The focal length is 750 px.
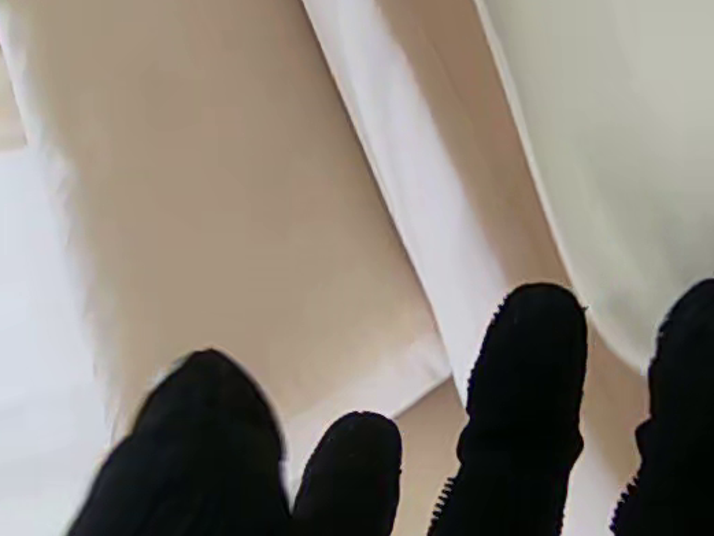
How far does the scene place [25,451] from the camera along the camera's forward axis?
0.484 metres

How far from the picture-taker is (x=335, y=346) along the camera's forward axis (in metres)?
0.481

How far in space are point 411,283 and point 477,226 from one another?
5.8cm

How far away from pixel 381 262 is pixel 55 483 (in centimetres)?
25.7

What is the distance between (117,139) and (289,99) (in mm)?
123

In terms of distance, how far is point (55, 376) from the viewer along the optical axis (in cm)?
49.6

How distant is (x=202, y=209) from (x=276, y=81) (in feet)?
0.373

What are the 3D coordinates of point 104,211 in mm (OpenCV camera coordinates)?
(-166, -35, 512)

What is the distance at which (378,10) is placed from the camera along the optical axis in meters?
0.570

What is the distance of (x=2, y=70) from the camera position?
572mm

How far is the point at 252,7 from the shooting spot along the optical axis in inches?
23.16

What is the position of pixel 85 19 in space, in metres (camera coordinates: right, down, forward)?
(-0.196, -0.177, 0.578)

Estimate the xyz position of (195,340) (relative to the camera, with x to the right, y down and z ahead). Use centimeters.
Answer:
(-10.2, 4.7, 47.6)

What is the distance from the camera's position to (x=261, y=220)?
515 mm

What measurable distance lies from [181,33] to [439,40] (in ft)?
0.619

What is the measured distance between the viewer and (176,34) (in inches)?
22.65

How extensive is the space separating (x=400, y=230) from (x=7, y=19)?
1.068 feet

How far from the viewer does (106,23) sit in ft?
1.891
